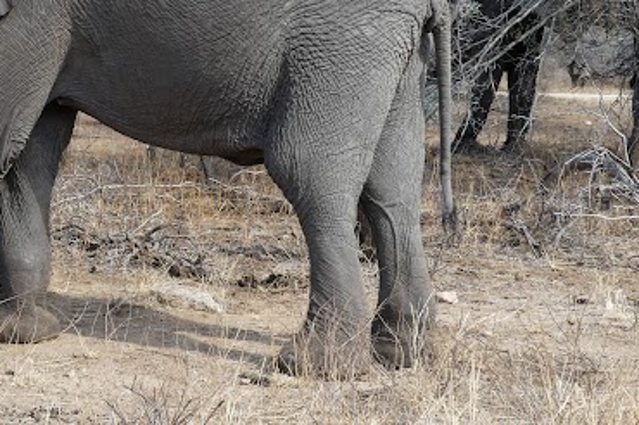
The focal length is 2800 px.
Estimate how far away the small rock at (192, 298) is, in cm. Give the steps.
Edge pixels: (151, 290), (223, 305)
Physical size ≈ 38.2 cm
Apparent size = √((223 - 151)² + (305 - 290)²) = 74 px
Depth = focal length · physical size / apparent size = 2800 · 38.2 / 74 = 1445.4 cm
